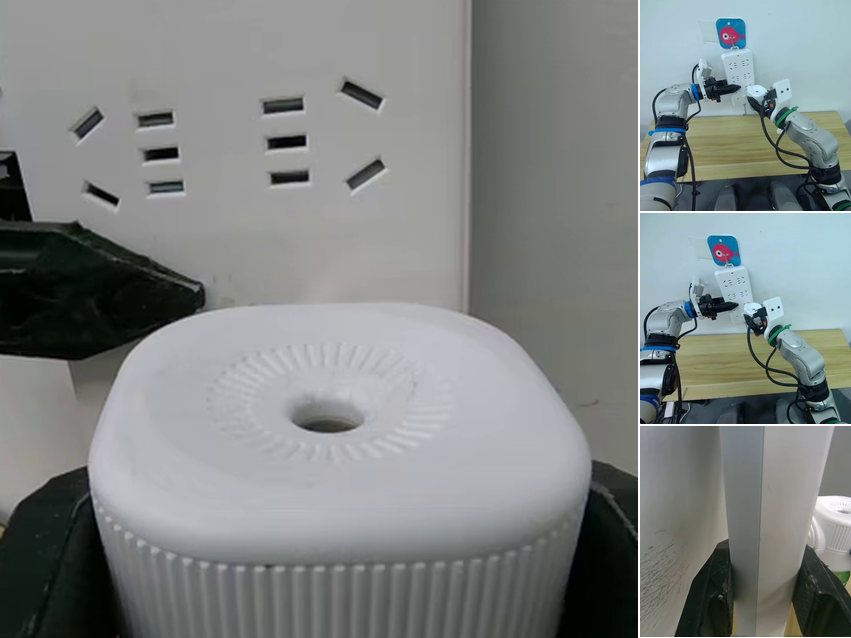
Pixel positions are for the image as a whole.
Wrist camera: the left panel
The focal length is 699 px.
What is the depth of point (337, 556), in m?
0.06
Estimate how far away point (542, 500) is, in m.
0.07
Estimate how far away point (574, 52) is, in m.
0.14
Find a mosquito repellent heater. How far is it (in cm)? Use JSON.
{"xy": [337, 512], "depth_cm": 6.5}
